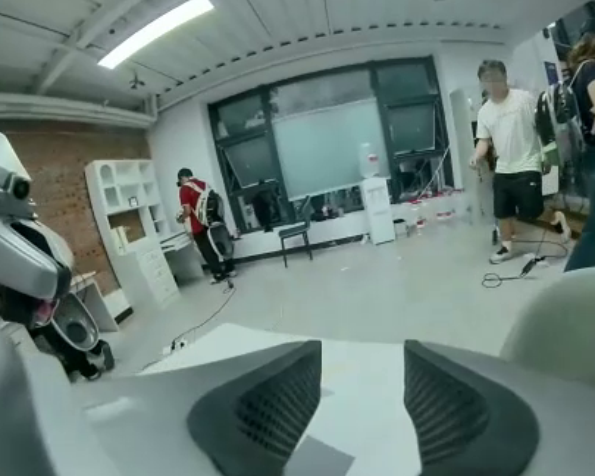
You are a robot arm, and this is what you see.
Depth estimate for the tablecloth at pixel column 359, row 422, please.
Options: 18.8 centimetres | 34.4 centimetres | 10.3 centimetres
18.8 centimetres
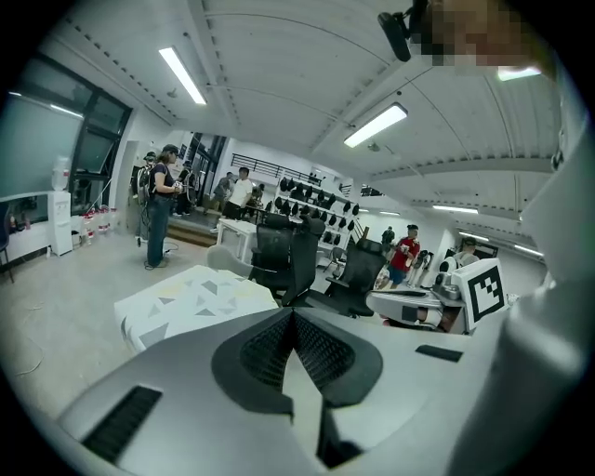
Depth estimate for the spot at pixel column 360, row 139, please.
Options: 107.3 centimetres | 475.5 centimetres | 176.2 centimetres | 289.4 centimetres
176.2 centimetres
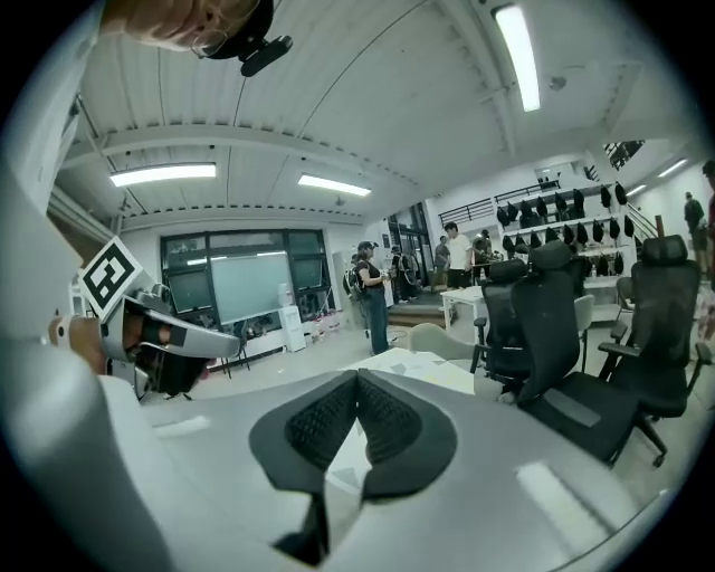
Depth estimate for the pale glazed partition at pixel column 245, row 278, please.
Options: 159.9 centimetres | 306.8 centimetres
306.8 centimetres
